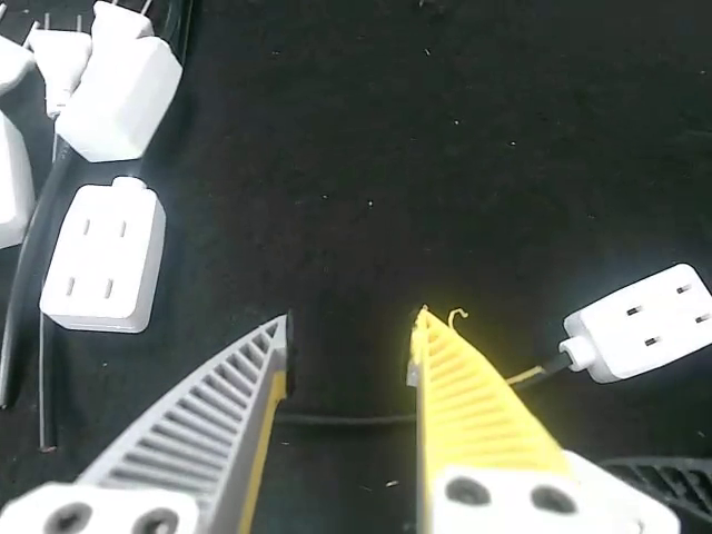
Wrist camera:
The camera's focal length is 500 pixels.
**What's the range from the camera to the spot at (665, 205)? Give it in centimetres.**
23.1 centimeters

**Could you tell me how far apart the spot at (347, 98) and the spot at (432, 43) really are? Give it in centimetres.**
6.0 centimeters

**If you stretched a string from the spot at (411, 219) straight to the spot at (388, 83), how long would it be? Give it in centimetres.**
7.6 centimeters

**Depth to the spot at (607, 392), please. Give it in centimetres.**
19.0 centimeters

**Please determine how far apart the spot at (607, 392) and the spot at (665, 205) are. Give it in centimetres.**
9.7 centimeters

**What depth does the camera see the spot at (388, 83) at? Give it in centimetres.**
24.7 centimeters

